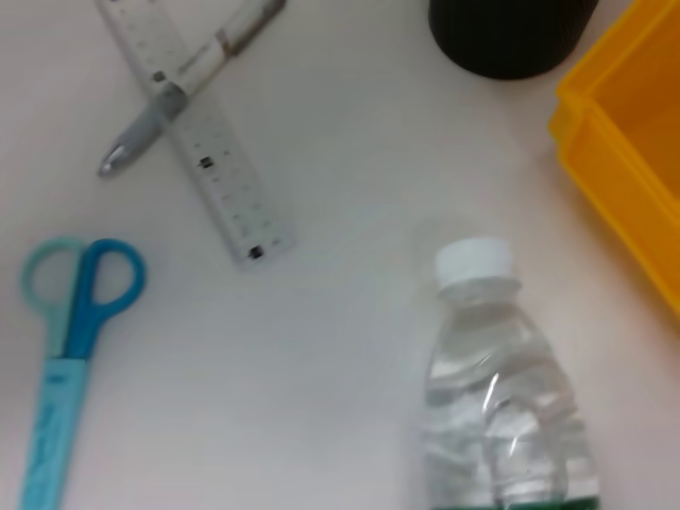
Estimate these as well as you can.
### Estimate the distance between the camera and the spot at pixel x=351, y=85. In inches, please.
About 12.7 in.

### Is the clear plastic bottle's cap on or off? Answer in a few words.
The cap is on

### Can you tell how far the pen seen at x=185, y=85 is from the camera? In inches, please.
The pen seen at x=185, y=85 sits about 12.4 in away.

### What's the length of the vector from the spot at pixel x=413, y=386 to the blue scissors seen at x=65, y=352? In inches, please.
Around 5.8 in, point to point.

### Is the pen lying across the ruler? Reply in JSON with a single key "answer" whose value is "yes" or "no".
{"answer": "yes"}

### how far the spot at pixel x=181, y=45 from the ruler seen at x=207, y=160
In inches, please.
Roughly 2.7 in in a straight line.

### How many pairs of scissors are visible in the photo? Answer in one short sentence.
There is one pair of scissors.

